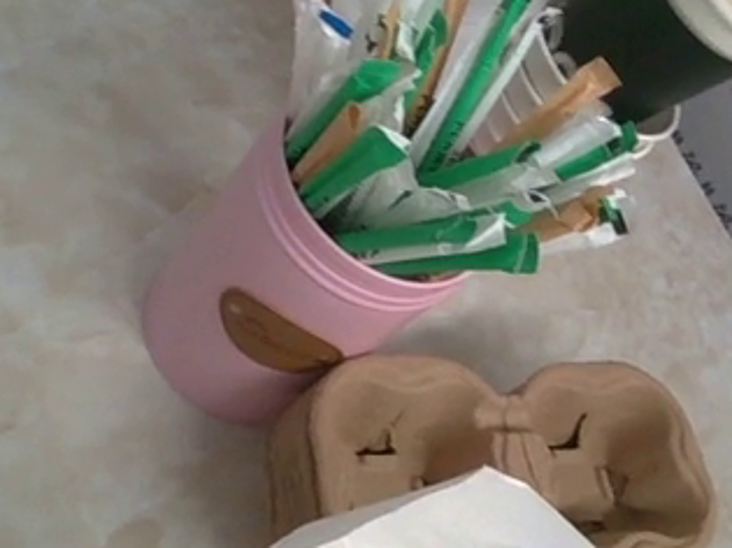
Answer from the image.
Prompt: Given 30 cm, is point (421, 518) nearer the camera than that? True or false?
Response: True

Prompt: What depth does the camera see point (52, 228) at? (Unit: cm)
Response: 45.9 cm from the camera.

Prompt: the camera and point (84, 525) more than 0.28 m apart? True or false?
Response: True

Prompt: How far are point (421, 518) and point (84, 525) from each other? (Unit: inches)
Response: Looks like 10.4 in.

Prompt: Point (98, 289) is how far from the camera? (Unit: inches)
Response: It's 18.0 in away.

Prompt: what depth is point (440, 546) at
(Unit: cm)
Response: Looks like 20.2 cm.

